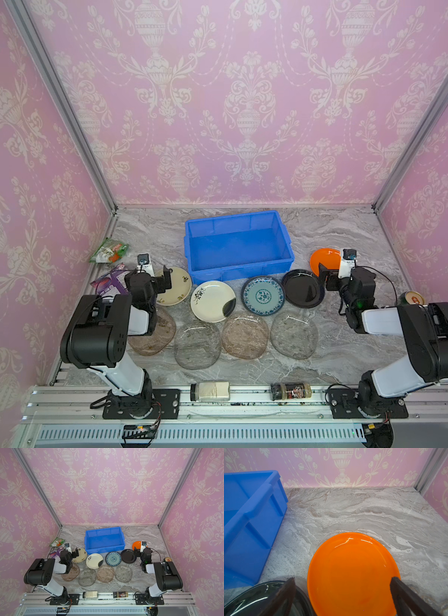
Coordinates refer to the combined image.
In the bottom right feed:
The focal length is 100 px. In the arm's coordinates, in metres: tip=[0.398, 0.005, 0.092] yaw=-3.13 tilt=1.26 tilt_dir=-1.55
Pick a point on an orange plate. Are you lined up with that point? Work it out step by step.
Orange plate: pixel (353, 563)
Where the gripper would land if lowered vertically: (342, 601)
Offset right in the image ~ 0.021 m
Offset up in the image ~ 0.056 m
Image right, in the arm's axes = (cos(yaw), sin(yaw)) = (cos(-3.13), sin(-3.13)) = (-1.000, -0.012)
Image up, in the arm's axes = (-sin(yaw), cos(yaw)) = (0.012, -1.000)
Move = offset right * image right + offset up * image up = 0.021 * (-1.000, -0.012) + 0.056 * (0.012, -1.000) = (-0.020, -0.056) m
New position = tip + move = (0.398, 0.005) + (-0.020, -0.056) = (0.378, -0.051) m
Length of the move = sqrt((-0.020)**2 + (-0.056)**2) = 0.059 m
Lined up (within 0.02 m)? 0.059 >= 0.02, so no
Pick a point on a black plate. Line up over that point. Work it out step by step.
Black plate: pixel (255, 595)
Where the gripper would land if lowered vertically: (342, 601)
Offset right in the image ~ -0.130 m
Offset up in the image ~ 0.005 m
Image right, in the arm's axes = (cos(yaw), sin(yaw)) = (cos(-3.13), sin(-3.13)) = (-1.000, -0.012)
Image up, in the arm's axes = (-sin(yaw), cos(yaw)) = (0.012, -1.000)
Move = offset right * image right + offset up * image up = -0.130 * (-1.000, -0.012) + 0.005 * (0.012, -1.000) = (0.130, -0.003) m
New position = tip + move = (0.398, 0.005) + (0.130, -0.003) = (0.528, 0.002) m
Length of the move = sqrt(0.130**2 + (-0.003)**2) = 0.130 m
Lined up before the move (within 0.02 m)? 0.130 >= 0.02, so no
